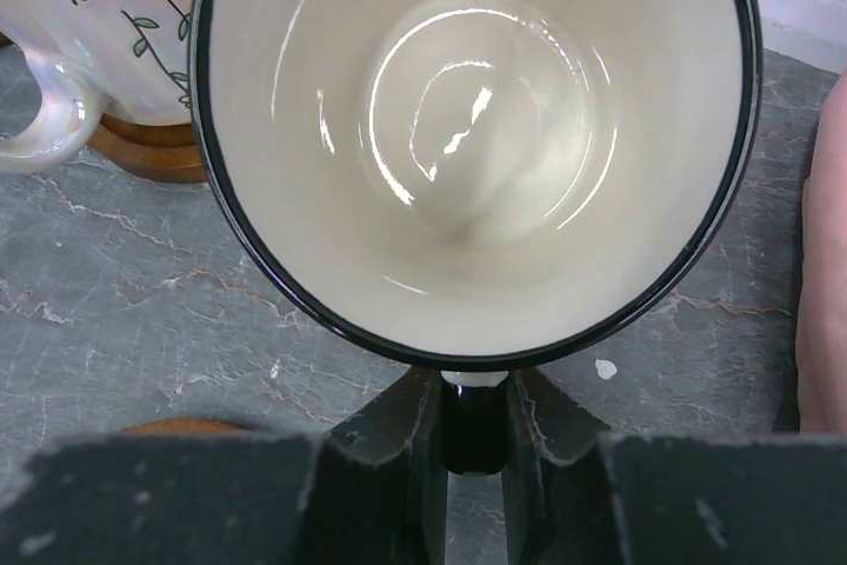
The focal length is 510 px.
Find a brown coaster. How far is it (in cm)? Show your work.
Location: (149, 153)
Opposite edges: (145, 177), (150, 126)
Size in pixels = sqrt((150 - 145)^2 + (177 - 126)^2) = 51 px
Physical size: about 1.9 cm
Depth = focal length * physical size / size in pixels = 510 * 1.9 / 51 = 19.0 cm
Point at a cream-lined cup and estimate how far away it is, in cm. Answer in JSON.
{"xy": [473, 165], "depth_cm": 11.7}
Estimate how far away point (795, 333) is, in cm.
16.9
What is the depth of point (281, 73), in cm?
9.7
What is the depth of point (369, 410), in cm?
8.9
